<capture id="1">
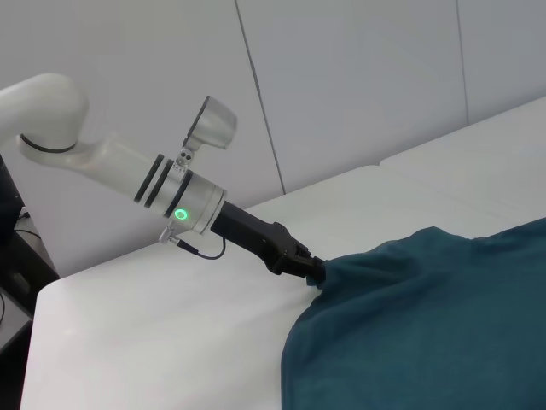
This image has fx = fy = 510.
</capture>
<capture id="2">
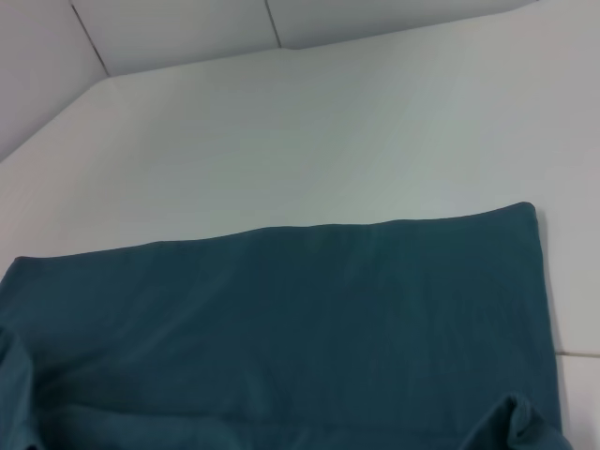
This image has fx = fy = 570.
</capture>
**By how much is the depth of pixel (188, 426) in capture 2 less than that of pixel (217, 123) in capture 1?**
0.154 m

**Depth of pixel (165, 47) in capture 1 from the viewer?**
0.803 m

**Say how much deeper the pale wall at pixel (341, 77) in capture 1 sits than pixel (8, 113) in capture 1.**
0.483 m

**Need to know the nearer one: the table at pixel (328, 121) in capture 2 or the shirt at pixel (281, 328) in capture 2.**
The shirt

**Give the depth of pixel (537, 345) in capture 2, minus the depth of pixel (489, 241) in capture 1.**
-0.270 m

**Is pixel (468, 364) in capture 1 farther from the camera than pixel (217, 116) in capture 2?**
No

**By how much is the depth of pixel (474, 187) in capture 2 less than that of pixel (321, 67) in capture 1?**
0.413 m

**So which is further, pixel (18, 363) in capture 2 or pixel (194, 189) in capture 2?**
Pixel (194, 189) in capture 2

